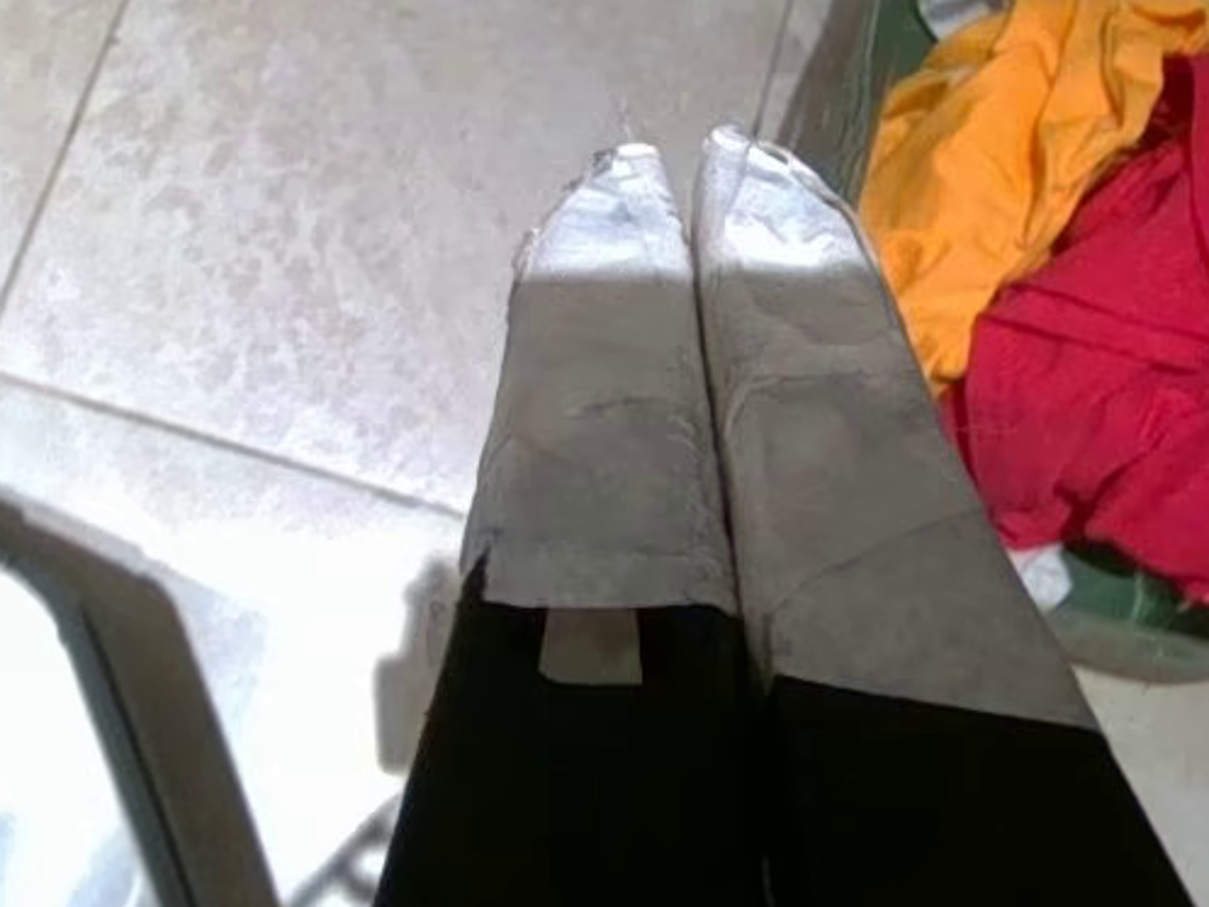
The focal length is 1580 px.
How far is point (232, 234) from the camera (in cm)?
79.3
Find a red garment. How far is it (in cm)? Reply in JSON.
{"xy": [1161, 353], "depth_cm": 65.3}
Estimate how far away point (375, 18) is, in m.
0.833
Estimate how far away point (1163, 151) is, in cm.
67.5
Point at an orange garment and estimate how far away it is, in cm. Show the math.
Pixel: (1020, 110)
Endpoints: (921, 69), (1082, 195)
Span in the image = √((1082 − 921)² + (195 − 69)²) = 204 px
Physical span ≈ 9.4 cm
Distance = focal length × physical span ÷ span in the image = 1580 × 9.4 ÷ 204 = 72.8 cm
